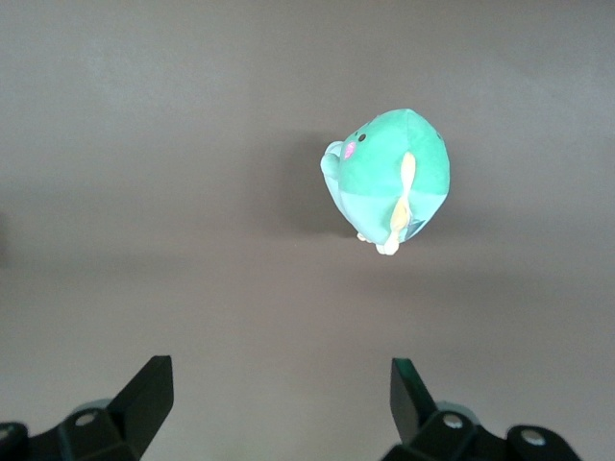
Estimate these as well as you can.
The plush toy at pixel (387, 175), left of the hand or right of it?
right
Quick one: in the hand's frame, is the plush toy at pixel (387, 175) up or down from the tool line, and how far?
up: 9.0 centimeters
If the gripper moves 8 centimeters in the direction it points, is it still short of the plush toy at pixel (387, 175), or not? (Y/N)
Y
